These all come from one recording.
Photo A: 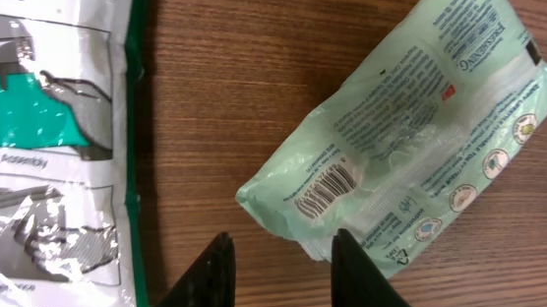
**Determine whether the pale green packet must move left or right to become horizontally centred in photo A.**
left

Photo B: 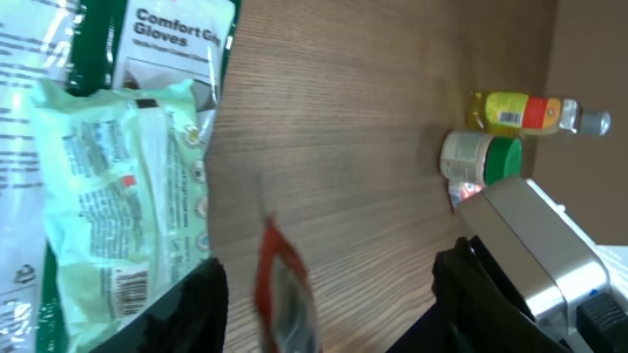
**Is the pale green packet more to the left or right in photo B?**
left

